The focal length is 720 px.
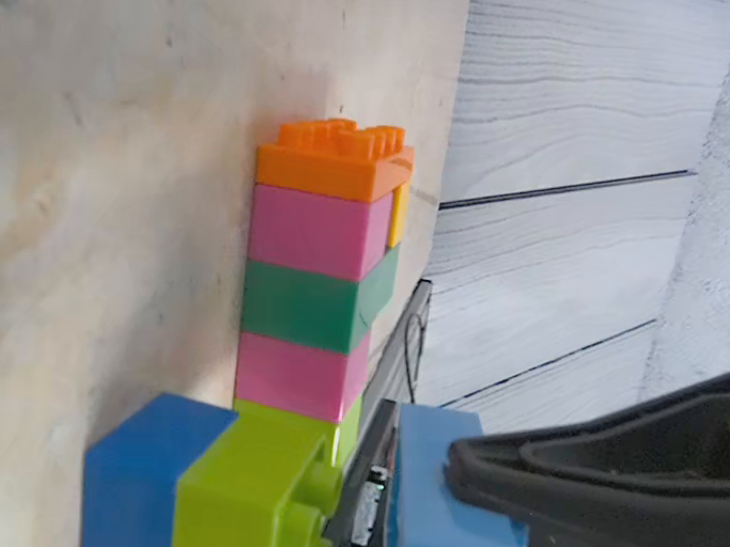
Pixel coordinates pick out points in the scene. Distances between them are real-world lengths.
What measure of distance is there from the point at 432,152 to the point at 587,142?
0.565 feet

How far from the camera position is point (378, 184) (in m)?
0.187

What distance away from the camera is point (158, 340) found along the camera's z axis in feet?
0.478

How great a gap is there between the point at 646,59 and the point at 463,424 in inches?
22.28

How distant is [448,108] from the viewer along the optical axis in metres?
0.598

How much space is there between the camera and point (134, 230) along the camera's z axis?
0.126 meters

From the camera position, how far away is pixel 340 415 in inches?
7.58

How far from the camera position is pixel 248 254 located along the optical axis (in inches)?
7.35

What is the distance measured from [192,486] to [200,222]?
0.058 m

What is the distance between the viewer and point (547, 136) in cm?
65.8

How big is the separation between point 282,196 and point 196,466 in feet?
0.252

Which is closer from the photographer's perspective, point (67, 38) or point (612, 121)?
point (67, 38)

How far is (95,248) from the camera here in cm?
11.4

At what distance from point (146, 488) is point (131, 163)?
5.3 cm

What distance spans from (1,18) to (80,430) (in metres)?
0.066

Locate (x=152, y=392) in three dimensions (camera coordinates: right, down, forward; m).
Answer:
(-0.045, 0.024, 0.147)

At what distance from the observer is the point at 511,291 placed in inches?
27.32

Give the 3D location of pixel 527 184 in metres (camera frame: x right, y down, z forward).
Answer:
(0.141, -0.073, 0.669)

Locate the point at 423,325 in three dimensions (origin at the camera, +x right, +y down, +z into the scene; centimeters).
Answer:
(4.9, 4.5, 64.9)
